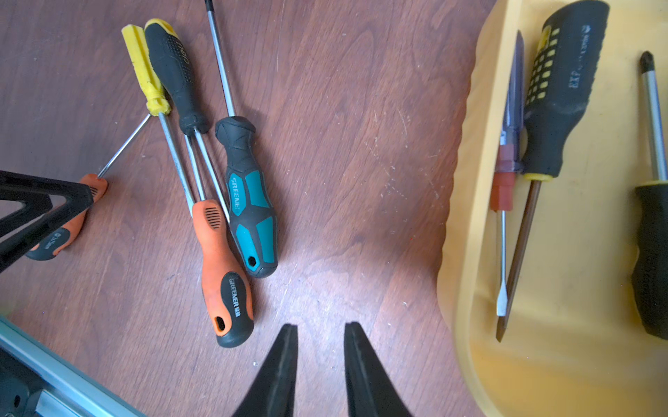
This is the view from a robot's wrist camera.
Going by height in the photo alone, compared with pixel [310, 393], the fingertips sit higher.
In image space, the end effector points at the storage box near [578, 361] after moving down.
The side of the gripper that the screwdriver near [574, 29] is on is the right.
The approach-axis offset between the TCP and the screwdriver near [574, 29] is 9.2 cm.
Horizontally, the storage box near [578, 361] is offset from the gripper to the right.
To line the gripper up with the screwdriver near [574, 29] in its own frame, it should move 13.6 cm to the right and 11.1 cm up.
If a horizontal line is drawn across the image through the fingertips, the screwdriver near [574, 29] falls above it.
